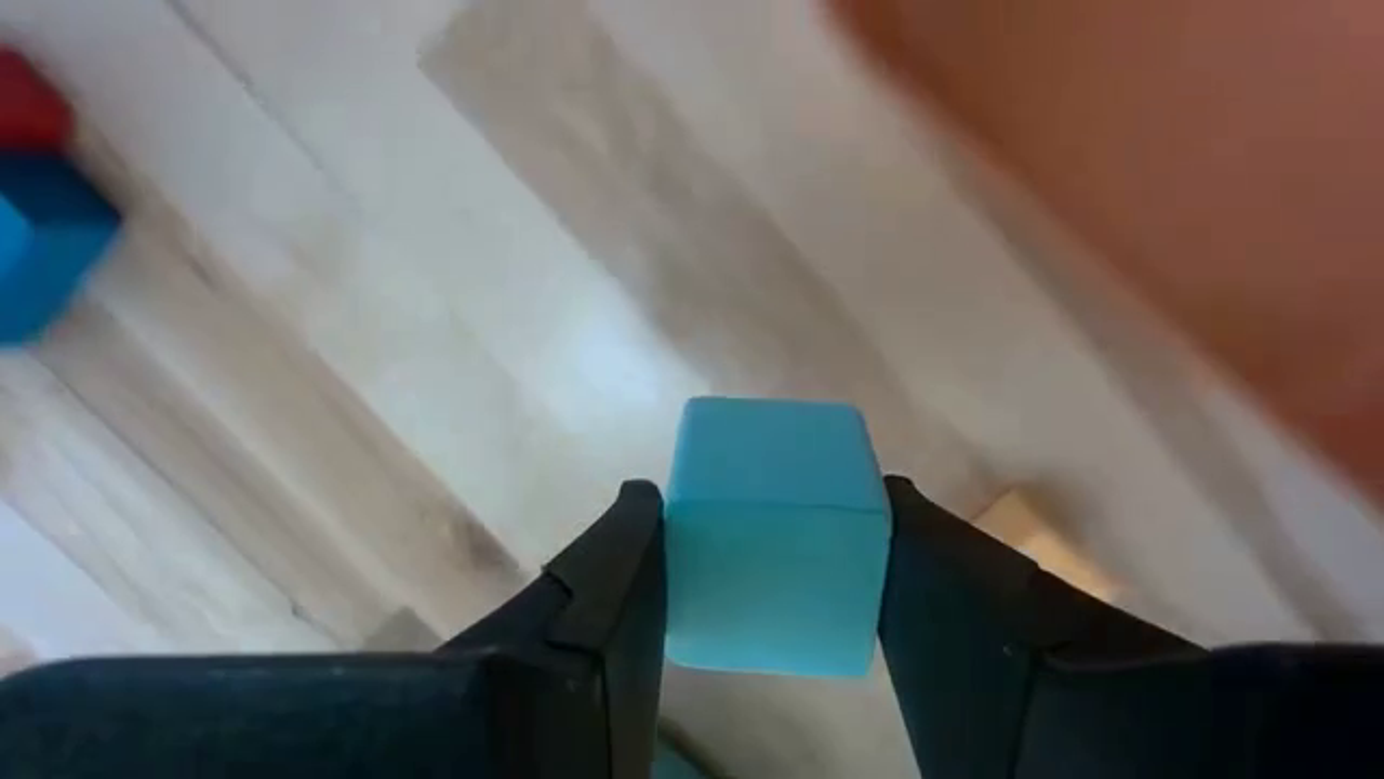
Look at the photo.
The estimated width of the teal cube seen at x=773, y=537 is 2.9 cm.
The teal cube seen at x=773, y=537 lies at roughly 8.9 cm from the camera.
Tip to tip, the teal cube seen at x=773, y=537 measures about 4.0 cm.
